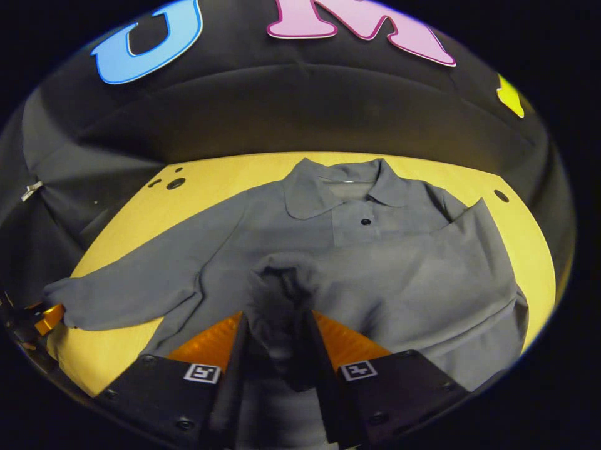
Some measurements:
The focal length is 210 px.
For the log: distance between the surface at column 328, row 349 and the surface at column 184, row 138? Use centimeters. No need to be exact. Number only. 55
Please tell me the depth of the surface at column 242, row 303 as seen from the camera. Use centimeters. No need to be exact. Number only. 19
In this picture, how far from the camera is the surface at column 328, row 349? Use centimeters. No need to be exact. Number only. 9
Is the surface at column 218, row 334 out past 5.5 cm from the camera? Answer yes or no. Yes
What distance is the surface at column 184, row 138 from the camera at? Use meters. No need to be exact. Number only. 0.40
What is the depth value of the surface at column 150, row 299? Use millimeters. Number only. 188
